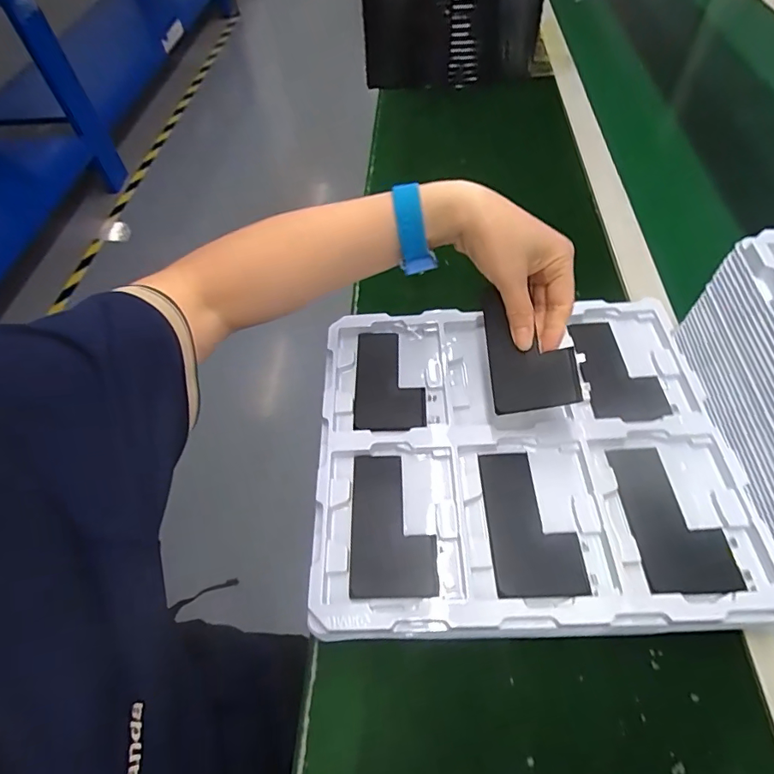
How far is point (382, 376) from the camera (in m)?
0.428
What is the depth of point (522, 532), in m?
0.348
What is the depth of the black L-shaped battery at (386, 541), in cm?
35.8
